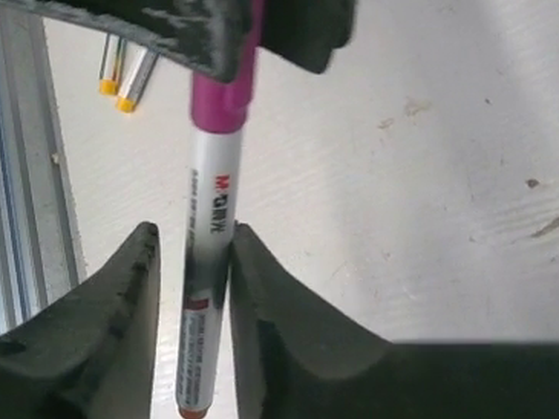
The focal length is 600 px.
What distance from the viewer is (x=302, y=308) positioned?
9.5 centimetres

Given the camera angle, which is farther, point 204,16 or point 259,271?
point 259,271

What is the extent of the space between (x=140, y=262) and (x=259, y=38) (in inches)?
1.89

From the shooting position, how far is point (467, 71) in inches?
9.59

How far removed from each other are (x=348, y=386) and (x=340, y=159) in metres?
0.225

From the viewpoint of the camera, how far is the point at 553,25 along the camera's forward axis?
23.0 cm

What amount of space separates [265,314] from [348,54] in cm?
19.8

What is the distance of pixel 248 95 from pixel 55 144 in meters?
0.292

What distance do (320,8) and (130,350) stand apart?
0.211ft

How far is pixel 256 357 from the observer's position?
10.0cm

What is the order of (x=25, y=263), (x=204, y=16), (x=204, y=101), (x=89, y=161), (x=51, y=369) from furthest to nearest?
(x=25, y=263) > (x=89, y=161) > (x=204, y=101) > (x=204, y=16) > (x=51, y=369)

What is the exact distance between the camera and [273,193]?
0.281 meters

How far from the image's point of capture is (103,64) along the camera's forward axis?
1.073 ft

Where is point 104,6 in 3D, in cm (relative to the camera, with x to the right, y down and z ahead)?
(-3.1, -3.6, 10.1)

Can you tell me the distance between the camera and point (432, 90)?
0.819 ft

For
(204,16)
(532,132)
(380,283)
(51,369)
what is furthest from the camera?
(380,283)

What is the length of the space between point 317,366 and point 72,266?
306 mm

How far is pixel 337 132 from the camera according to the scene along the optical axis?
0.268 meters

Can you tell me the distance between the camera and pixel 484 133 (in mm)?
240

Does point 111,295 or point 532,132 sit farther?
point 532,132

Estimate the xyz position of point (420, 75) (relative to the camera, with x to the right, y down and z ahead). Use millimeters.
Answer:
(58, -56, 252)

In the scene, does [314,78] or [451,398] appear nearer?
[451,398]

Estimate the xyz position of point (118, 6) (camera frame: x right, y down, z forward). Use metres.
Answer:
(-0.027, -0.035, 0.098)
